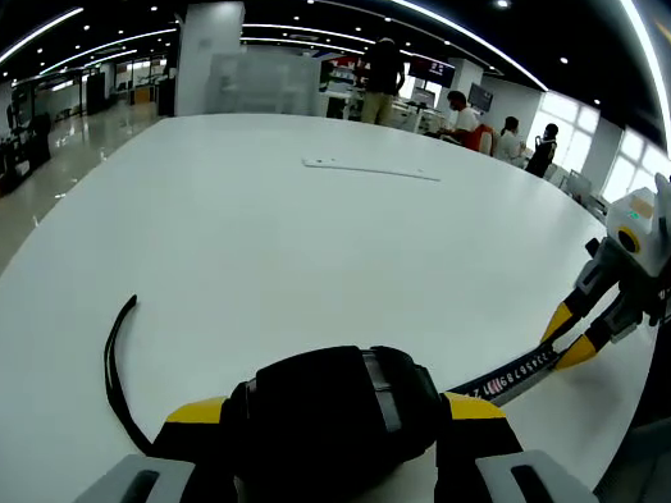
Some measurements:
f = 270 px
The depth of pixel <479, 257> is 0.302 m.
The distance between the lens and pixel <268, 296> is 0.206 m.
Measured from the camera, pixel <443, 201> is 0.427 m away.
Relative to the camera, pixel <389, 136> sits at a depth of 0.805 m.
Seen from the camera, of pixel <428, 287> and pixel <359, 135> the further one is pixel <359, 135>.
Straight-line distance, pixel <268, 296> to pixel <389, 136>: 0.757 m.
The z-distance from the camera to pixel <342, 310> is 0.206 m.
